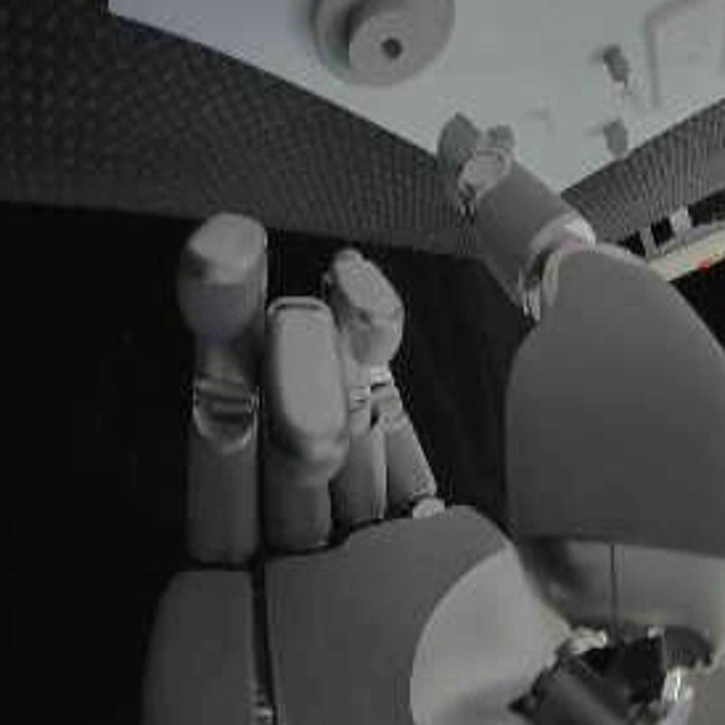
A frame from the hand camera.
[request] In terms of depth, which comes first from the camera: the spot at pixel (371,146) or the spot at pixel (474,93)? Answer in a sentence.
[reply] Measured from the camera, the closer of the spot at pixel (371,146) and the spot at pixel (474,93) is the spot at pixel (474,93).
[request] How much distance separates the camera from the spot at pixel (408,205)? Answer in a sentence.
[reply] The range from the camera to the spot at pixel (408,205) is 30.4 cm.
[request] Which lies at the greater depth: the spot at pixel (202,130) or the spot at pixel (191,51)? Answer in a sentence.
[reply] From the camera's viewpoint, the farther of the spot at pixel (202,130) and the spot at pixel (191,51) is the spot at pixel (202,130).
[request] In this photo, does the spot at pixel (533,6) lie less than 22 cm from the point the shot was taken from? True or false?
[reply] true
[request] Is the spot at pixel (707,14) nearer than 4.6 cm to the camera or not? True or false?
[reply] false
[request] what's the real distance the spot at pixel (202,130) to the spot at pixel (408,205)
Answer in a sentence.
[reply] Between the spot at pixel (202,130) and the spot at pixel (408,205), the distance is 18.7 cm.
